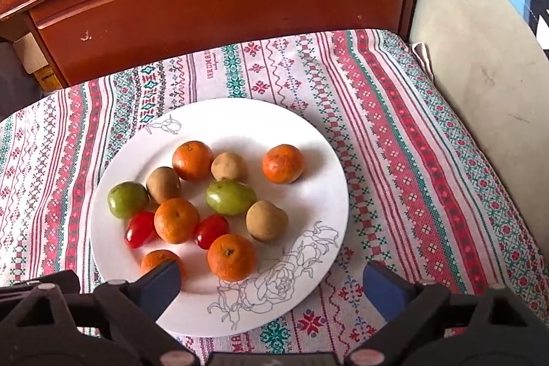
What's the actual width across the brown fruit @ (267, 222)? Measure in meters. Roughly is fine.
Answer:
The physical width of the brown fruit @ (267, 222) comes out to 0.03 meters.
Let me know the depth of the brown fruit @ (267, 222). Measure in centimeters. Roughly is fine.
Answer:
From the lens, the brown fruit @ (267, 222) is about 21 centimeters away.
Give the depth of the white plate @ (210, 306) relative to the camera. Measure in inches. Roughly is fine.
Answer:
From the lens, the white plate @ (210, 306) is about 8 inches away.
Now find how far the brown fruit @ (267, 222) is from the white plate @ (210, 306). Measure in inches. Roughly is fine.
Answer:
The estimated distance from the brown fruit @ (267, 222) to the white plate @ (210, 306) is 3 inches.
